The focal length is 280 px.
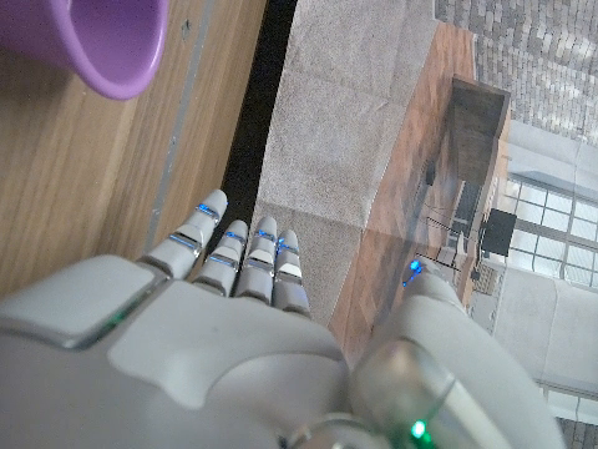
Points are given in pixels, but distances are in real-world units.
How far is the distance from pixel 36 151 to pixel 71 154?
0.067 feet

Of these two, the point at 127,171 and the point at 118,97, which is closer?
the point at 118,97

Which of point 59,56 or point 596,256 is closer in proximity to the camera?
point 59,56

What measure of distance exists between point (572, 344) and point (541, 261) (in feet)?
0.54

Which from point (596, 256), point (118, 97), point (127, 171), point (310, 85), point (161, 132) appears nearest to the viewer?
point (118, 97)

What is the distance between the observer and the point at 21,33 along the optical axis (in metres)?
0.08

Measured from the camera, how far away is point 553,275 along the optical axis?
52.6cm

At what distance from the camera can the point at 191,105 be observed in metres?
0.28

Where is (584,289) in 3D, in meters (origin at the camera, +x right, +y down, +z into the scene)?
(0.565, 0.120, 0.532)

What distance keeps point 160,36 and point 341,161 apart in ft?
1.29

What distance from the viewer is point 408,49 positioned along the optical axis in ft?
1.69

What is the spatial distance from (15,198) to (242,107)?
442 mm

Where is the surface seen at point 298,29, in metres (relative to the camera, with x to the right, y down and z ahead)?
(-0.001, -0.317, 0.494)

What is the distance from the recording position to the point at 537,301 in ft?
1.71

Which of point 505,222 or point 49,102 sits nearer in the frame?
point 49,102

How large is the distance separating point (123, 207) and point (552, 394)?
2.496ft

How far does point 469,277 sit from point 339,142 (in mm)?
334

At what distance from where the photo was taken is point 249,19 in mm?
438

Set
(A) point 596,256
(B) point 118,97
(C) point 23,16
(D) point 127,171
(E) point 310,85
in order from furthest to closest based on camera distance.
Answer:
(A) point 596,256 → (E) point 310,85 → (D) point 127,171 → (B) point 118,97 → (C) point 23,16

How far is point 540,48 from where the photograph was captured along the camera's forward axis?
0.54 meters

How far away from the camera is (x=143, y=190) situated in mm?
227

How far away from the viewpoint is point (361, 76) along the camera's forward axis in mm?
502

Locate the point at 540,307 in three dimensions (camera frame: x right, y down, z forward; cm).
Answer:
(46.5, 14.8, 52.1)
